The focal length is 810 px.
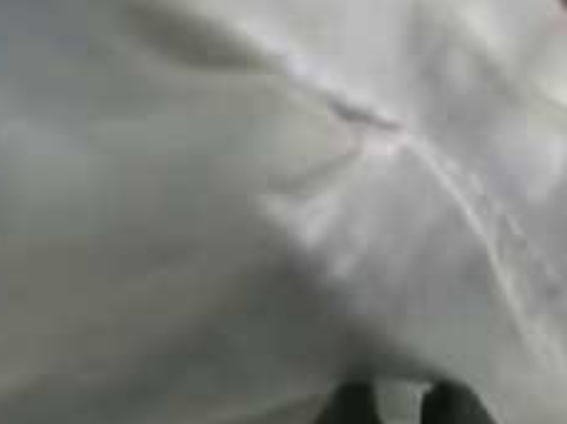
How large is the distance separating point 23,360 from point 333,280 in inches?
1.46

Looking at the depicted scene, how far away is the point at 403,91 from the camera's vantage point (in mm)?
75

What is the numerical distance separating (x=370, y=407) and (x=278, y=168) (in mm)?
28

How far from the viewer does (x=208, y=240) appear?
8.7 cm

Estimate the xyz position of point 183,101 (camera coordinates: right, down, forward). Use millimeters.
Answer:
(-9, -10, 77)

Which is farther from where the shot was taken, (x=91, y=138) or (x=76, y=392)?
(x=76, y=392)

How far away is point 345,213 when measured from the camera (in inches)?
3.31

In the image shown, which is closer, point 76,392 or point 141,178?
point 141,178

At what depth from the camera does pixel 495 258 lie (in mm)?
88

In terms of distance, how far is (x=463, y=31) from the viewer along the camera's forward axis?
7.1 cm

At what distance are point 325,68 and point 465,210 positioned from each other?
0.073 feet

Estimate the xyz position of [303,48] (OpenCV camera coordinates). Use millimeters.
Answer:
(2, -15, 73)

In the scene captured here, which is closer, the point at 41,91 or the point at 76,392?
the point at 41,91

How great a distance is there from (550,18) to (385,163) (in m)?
0.022

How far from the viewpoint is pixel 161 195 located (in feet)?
0.274

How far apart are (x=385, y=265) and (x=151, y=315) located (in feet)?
0.089

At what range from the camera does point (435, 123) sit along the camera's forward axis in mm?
77

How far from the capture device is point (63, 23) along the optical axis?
72mm

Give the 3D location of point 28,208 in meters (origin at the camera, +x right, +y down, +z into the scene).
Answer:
(-0.025, -0.001, 0.084)

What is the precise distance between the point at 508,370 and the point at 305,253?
0.032 m

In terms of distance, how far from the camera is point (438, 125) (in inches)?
3.06
